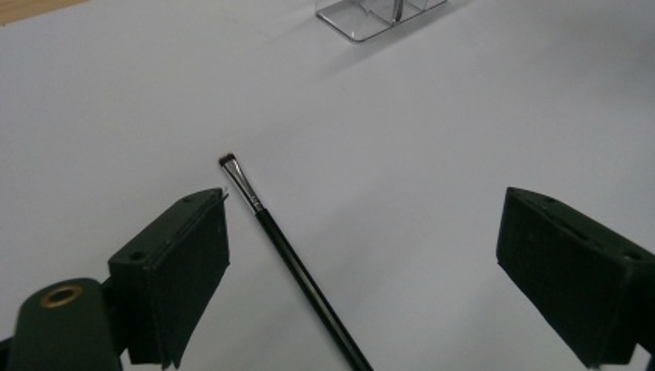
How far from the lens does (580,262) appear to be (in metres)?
0.071

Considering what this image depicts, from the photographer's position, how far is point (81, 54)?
252 mm

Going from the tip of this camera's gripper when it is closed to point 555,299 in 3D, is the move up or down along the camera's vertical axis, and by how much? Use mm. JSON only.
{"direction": "down", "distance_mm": 20}

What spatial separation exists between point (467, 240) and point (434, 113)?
97 millimetres

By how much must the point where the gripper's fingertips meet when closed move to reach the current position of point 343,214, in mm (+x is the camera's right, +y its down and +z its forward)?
(-1, 10, 75)

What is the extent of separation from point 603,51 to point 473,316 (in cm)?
27.9

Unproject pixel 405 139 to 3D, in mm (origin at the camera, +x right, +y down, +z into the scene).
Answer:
(52, -29, 220)

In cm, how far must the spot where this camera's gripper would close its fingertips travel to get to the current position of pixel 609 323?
6.8

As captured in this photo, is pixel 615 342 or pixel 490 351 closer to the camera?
pixel 615 342

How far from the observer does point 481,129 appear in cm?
23.0

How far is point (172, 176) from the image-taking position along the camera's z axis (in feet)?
0.640

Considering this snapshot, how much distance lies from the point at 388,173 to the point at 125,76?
0.200 metres

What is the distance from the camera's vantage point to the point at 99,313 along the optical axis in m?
0.055

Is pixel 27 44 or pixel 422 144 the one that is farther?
pixel 27 44

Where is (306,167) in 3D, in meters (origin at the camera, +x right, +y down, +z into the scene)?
(-0.012, -0.010, 0.204)

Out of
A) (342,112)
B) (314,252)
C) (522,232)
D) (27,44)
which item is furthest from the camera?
(27,44)

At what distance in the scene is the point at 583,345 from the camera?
0.072m

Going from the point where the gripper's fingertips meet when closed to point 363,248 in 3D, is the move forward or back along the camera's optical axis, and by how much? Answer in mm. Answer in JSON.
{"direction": "forward", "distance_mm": 64}

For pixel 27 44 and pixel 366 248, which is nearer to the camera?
pixel 366 248

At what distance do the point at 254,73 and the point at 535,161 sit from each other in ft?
0.671

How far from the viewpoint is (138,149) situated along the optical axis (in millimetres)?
205

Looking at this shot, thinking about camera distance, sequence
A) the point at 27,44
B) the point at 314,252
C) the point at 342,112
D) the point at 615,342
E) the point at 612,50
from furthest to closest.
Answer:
1. the point at 612,50
2. the point at 27,44
3. the point at 342,112
4. the point at 314,252
5. the point at 615,342

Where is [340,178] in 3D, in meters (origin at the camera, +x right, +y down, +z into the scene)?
(0.009, -0.004, 0.201)

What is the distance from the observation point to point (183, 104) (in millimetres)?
228

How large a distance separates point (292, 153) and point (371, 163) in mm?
49

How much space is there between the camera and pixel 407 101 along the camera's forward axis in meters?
0.241

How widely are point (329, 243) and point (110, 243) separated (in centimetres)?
11.3
